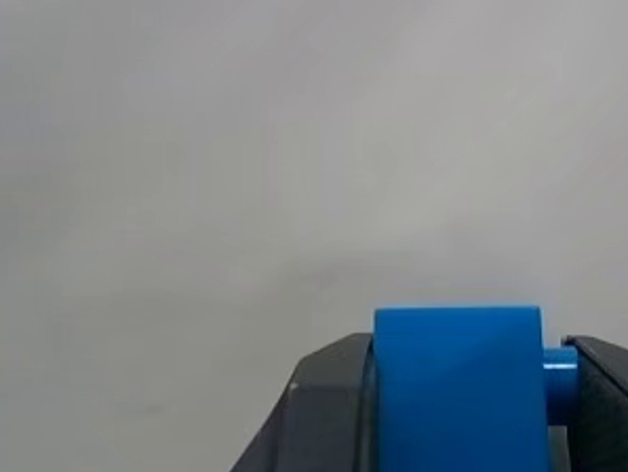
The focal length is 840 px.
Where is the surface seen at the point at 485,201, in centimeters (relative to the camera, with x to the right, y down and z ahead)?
(2.6, -0.5, 12.6)

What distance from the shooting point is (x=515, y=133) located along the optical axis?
13.2cm

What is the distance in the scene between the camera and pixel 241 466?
71mm

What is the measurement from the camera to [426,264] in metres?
0.12

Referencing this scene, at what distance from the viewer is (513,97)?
136mm

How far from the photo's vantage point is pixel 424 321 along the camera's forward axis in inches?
3.62

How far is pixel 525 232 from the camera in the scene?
0.396ft

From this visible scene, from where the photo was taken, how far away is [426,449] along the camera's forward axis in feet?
0.28

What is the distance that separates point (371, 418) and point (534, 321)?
0.078 ft

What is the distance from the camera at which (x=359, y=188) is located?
0.13 meters

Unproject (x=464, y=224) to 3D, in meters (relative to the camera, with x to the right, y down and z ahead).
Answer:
(0.023, -0.002, 0.125)

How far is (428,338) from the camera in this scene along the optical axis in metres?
0.09

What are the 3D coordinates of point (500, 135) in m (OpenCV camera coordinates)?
(0.030, -0.016, 0.132)
